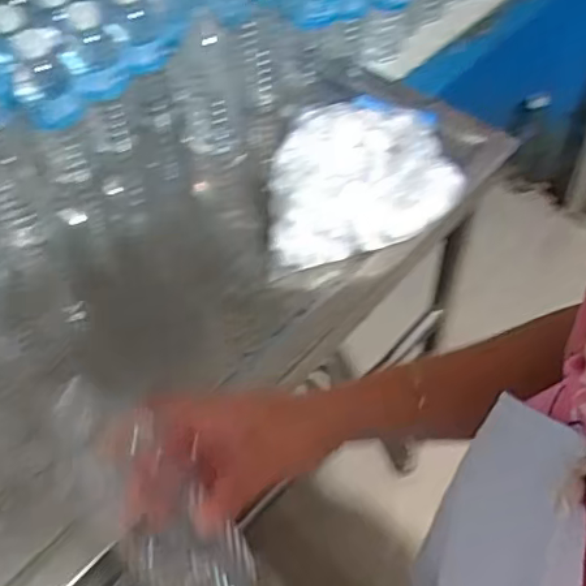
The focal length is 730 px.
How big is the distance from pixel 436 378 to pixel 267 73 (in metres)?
0.505

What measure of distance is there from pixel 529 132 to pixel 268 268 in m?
1.375

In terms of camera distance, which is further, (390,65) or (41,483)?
(390,65)

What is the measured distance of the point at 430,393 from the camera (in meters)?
0.460

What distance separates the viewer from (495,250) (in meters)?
1.979

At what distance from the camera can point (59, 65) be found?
71.1 cm

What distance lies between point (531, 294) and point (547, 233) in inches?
6.98

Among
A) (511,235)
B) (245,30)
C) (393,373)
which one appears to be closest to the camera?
(393,373)

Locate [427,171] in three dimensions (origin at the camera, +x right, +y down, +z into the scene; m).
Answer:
(0.136, -0.123, 0.726)

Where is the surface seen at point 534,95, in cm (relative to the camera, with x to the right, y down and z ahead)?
(60.7, -49.6, 178.6)

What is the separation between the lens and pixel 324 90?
888mm

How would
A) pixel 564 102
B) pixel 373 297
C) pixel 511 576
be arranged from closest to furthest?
pixel 511 576
pixel 373 297
pixel 564 102

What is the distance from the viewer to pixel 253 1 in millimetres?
792

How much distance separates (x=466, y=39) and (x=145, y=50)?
0.514 metres

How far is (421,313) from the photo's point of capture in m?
1.050

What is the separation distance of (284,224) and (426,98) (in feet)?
1.422

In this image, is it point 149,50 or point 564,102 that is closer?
point 149,50

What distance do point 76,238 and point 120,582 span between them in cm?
37.2

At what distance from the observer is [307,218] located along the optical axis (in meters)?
0.701

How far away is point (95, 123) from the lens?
76.1 centimetres

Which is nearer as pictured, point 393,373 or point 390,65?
point 393,373

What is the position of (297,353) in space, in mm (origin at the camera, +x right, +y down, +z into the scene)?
(4, 54, 662)

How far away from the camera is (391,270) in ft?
2.371
